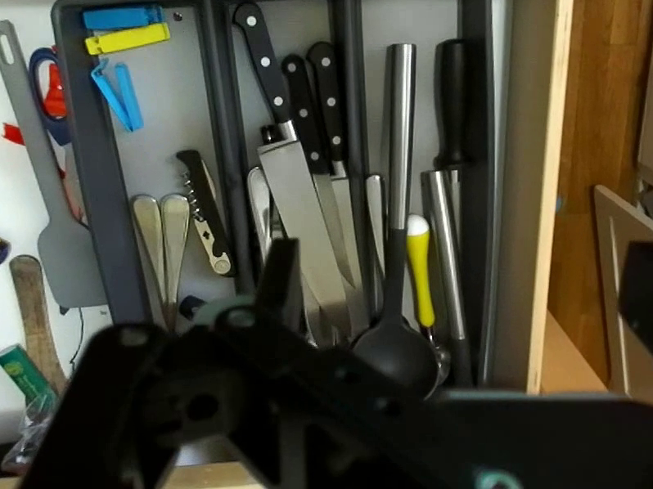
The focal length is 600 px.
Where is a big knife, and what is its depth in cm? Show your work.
Location: (284, 164)
Edge pixels: (238, 6), (333, 327)
Size in pixels = √((333 - 238)² + (327 - 6)²) = 335 px
Physical size ≈ 30.8 cm
Depth = focal length · physical size / size in pixels = 600 · 30.8 / 335 = 55.2 cm
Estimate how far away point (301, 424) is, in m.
0.093
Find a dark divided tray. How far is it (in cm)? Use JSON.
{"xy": [214, 1], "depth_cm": 46.2}
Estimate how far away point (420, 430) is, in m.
0.079
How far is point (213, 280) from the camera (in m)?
0.570
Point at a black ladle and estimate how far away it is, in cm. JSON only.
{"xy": [393, 347], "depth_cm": 58.2}
